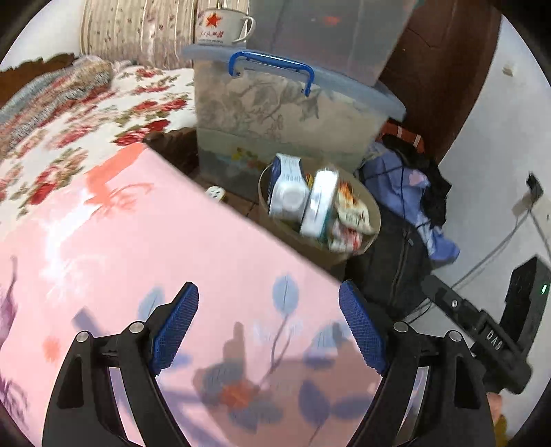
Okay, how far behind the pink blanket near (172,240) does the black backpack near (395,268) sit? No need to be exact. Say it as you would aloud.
Three hundred thirty-three millimetres.
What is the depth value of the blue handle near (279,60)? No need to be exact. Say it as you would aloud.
Two hundred fifty-two millimetres.
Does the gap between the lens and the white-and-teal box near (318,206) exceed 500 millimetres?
No.
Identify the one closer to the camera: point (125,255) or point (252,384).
Point (252,384).
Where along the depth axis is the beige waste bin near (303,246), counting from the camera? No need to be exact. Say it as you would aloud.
Two hundred seventy-four millimetres.
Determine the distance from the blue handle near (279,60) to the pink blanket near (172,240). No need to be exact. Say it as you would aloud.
Three hundred nine millimetres.
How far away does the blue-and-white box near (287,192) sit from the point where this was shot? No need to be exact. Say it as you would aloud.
Two hundred fifty-one millimetres.
